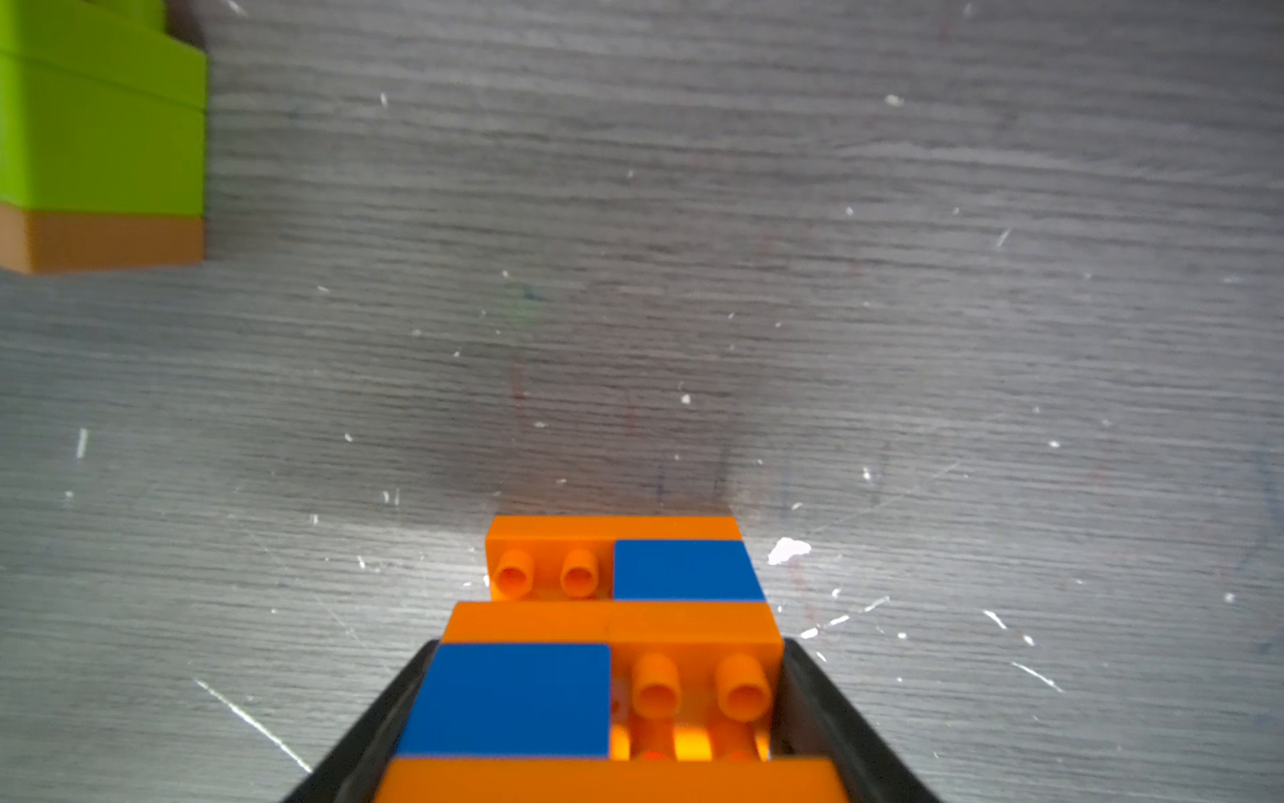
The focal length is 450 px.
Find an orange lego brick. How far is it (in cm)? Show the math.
Pixel: (791, 776)
Edge pixels: (382, 780), (840, 780)
Apparent size = 840 - 382 = 458 px
Real size: about 6.4 cm
Distance from the camera = focal length * real size / apparent size = 450 * 6.4 / 458 = 6.3 cm
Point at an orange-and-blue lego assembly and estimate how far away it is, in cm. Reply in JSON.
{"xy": [564, 695], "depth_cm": 7.4}
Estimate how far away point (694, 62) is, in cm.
8.4
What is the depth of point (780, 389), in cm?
10.4
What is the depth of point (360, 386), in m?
0.106
